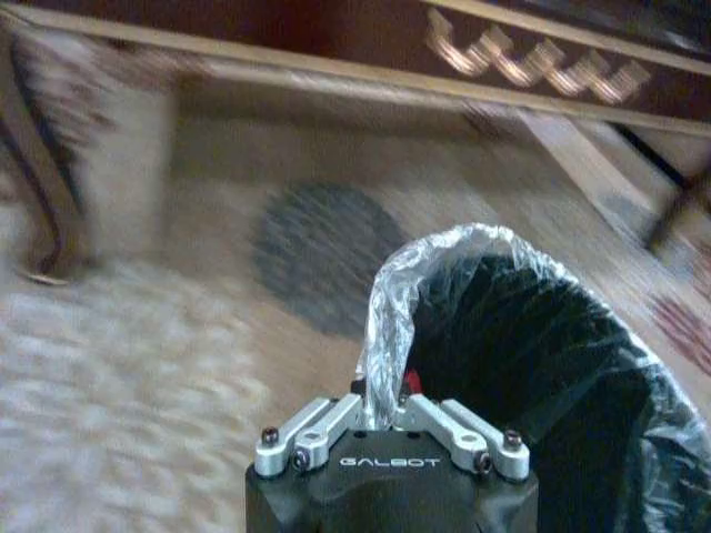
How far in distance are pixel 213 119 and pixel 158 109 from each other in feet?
0.423

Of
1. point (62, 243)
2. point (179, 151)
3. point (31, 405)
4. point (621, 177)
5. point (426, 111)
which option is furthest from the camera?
point (621, 177)

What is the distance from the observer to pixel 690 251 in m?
1.161

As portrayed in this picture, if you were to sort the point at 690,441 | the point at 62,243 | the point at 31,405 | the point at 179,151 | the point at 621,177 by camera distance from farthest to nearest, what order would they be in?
1. the point at 621,177
2. the point at 179,151
3. the point at 62,243
4. the point at 31,405
5. the point at 690,441

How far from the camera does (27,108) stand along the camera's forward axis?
17.19 inches

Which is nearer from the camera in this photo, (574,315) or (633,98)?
(574,315)

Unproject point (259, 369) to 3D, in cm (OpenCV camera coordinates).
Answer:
(-15.9, 12.0, 56.9)

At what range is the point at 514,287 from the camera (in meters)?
0.268

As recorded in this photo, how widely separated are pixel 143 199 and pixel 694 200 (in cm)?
139.6

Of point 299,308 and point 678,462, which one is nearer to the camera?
point 678,462

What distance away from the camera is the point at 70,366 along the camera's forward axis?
50.0 cm

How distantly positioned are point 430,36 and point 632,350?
1.362 ft

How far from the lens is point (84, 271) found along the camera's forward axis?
0.586 m

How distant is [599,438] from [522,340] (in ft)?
0.233

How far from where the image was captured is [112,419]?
47.6 centimetres

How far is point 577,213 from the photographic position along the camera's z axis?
3.679 feet

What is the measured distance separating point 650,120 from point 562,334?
721 mm

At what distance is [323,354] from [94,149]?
59.2cm

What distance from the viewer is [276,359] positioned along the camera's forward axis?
586 millimetres

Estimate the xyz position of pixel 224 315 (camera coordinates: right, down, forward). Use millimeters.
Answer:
(-228, 61, 606)

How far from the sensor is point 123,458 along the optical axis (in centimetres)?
45.5

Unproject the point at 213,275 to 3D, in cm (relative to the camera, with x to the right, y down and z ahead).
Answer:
(-26.3, 1.1, 64.7)

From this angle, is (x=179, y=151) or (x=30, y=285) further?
(x=179, y=151)
